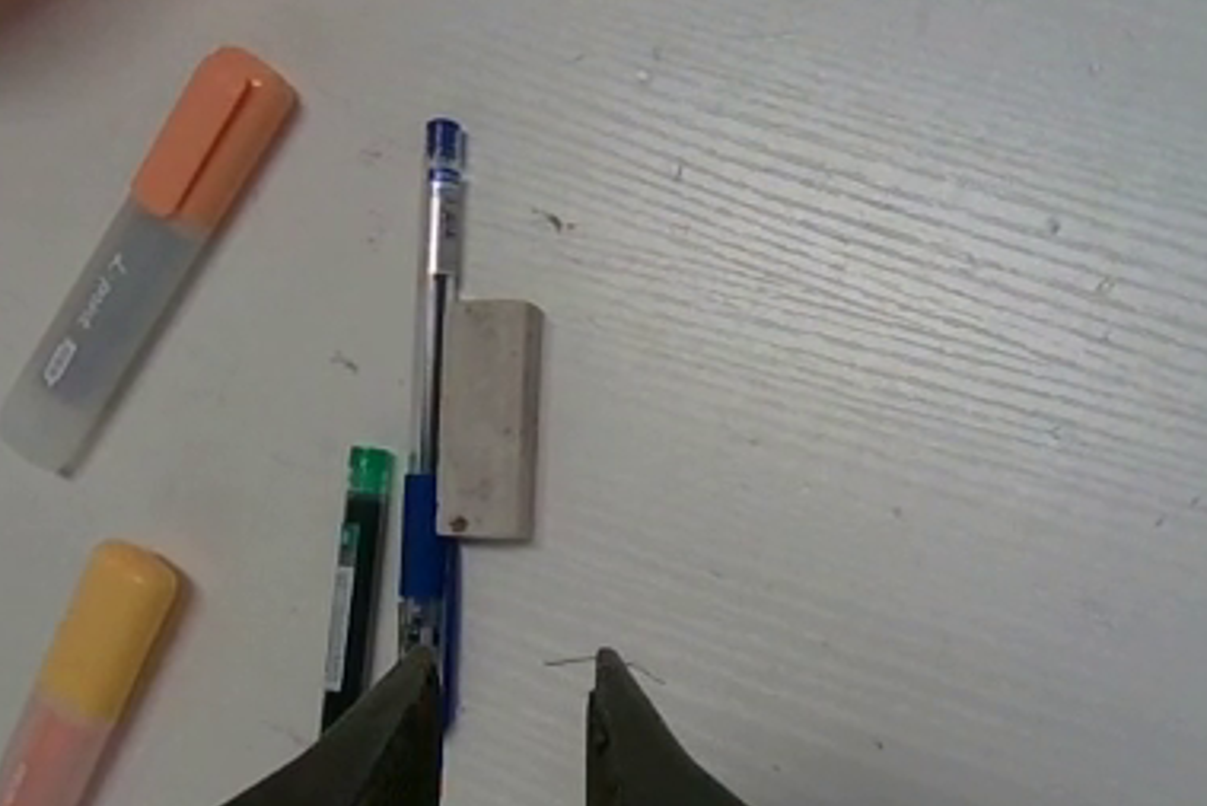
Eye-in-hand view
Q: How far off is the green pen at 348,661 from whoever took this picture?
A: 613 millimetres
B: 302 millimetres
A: B: 302 millimetres
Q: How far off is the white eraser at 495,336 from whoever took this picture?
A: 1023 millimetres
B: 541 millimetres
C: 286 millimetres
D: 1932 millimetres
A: C: 286 millimetres
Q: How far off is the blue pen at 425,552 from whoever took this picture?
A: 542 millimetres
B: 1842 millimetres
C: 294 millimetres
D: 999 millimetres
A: C: 294 millimetres
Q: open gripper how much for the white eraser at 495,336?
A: 23 millimetres.
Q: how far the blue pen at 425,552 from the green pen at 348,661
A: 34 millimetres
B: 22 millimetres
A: A: 34 millimetres
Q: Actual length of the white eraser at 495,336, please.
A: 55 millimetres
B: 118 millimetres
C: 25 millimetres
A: A: 55 millimetres
